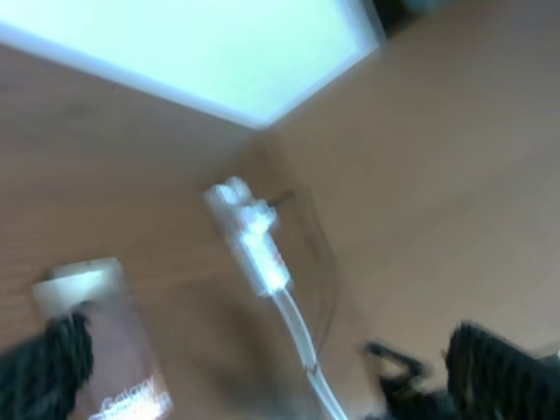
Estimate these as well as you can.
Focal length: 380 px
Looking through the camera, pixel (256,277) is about 64 centimetres away.
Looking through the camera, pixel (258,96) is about 91 centimetres away.
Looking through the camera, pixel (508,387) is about 8 centimetres away.
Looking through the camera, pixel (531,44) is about 82 centimetres away.
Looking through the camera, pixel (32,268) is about 32 centimetres away.
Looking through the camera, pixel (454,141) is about 89 centimetres away.
